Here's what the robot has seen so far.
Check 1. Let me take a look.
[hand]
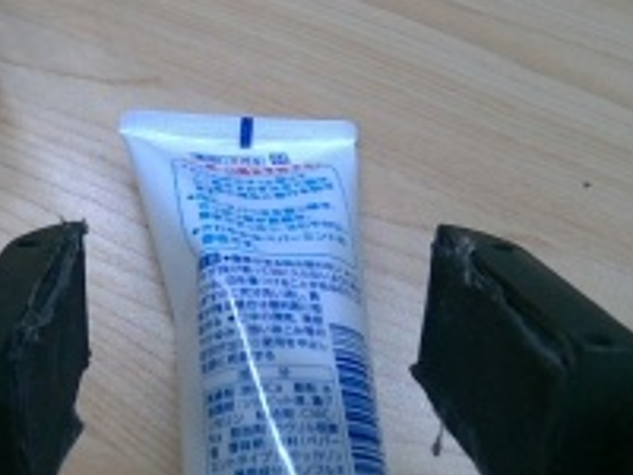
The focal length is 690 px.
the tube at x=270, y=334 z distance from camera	131 mm
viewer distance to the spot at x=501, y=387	87 mm
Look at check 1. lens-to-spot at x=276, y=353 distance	129 mm
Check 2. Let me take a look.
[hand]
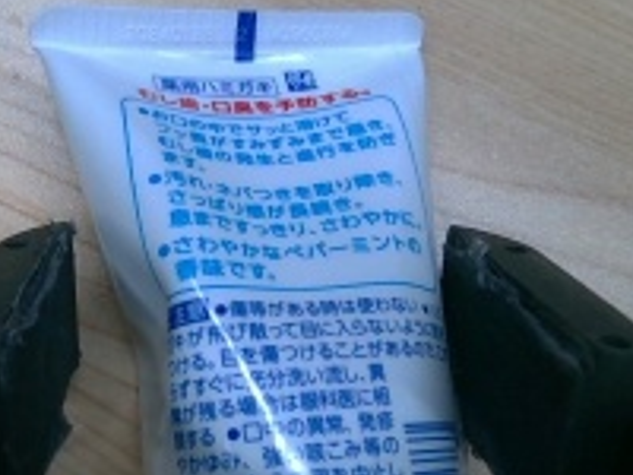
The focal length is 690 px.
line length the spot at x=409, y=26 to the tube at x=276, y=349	62 mm
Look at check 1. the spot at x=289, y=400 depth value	124 mm
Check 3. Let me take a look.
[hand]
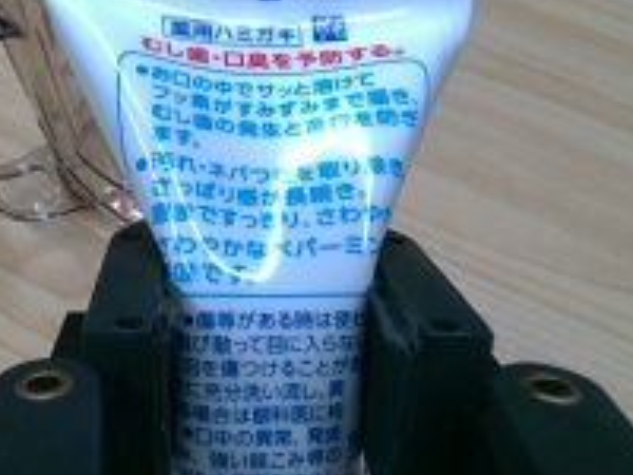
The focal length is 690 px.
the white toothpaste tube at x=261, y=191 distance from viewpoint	86 mm
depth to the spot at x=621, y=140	267 mm
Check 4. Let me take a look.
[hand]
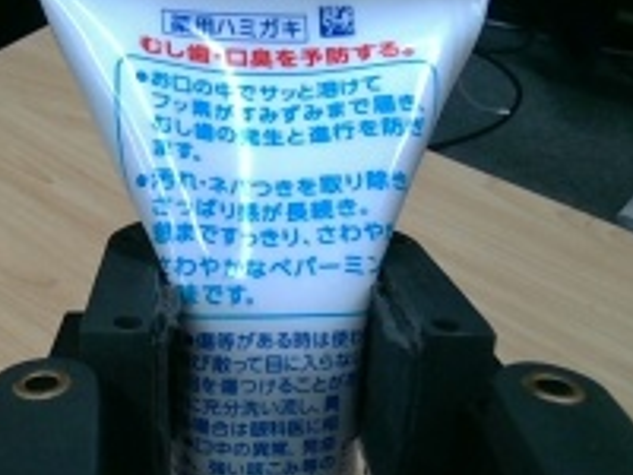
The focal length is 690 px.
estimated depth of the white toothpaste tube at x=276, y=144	85 mm
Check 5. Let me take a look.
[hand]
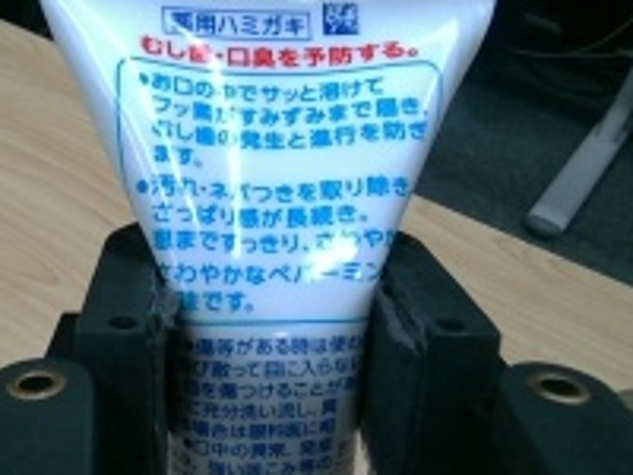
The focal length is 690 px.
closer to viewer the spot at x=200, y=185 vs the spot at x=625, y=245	The spot at x=200, y=185
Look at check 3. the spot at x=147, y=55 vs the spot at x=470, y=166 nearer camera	The spot at x=147, y=55
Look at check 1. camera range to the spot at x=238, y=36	205 mm
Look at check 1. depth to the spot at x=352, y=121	197 mm
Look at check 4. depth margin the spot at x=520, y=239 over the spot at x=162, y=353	343 mm
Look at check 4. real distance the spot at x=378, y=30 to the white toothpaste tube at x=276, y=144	18 mm
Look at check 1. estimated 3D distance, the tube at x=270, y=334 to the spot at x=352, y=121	86 mm
